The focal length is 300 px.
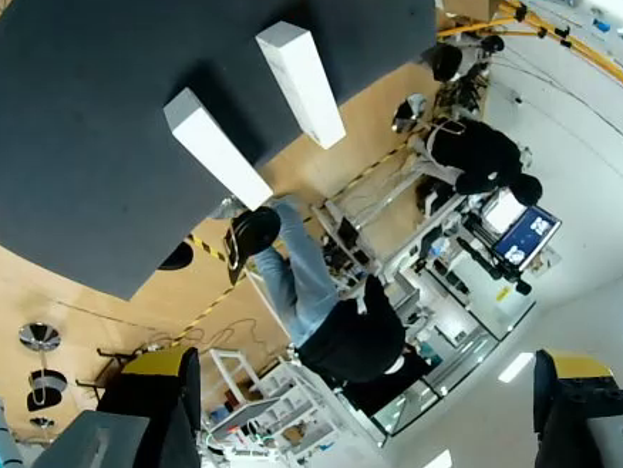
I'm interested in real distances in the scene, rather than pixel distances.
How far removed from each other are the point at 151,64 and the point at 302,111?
12.81 inches

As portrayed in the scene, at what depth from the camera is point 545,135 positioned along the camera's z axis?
2.17 m

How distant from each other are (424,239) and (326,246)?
1066mm

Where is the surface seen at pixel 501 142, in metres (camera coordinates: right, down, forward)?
(1.177, -0.581, 1.552)

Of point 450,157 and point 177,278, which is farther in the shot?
point 177,278

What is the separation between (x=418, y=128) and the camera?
2.37m

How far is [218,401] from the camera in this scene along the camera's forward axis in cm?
423.9

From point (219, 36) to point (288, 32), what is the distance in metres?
0.13

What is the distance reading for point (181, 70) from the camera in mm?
450

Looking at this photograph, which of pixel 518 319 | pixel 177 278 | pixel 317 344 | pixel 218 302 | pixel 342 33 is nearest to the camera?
pixel 342 33

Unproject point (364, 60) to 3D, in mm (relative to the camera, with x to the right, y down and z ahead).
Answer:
(117, -433, 651)

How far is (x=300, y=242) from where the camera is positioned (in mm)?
1741

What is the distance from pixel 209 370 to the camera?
326.7 centimetres

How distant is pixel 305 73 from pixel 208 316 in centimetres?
245.8

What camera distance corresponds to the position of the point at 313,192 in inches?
87.66

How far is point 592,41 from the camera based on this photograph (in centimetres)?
80.0

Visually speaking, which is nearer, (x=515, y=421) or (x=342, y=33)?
(x=342, y=33)

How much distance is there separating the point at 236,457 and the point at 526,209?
3.40m

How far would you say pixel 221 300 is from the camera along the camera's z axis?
2491 millimetres

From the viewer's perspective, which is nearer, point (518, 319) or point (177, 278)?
point (177, 278)

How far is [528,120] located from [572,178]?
31.04 inches

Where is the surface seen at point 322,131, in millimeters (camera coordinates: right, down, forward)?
(18, -216, 611)

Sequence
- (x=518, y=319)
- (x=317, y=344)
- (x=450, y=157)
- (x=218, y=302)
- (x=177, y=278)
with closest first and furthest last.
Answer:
1. (x=317, y=344)
2. (x=450, y=157)
3. (x=177, y=278)
4. (x=218, y=302)
5. (x=518, y=319)
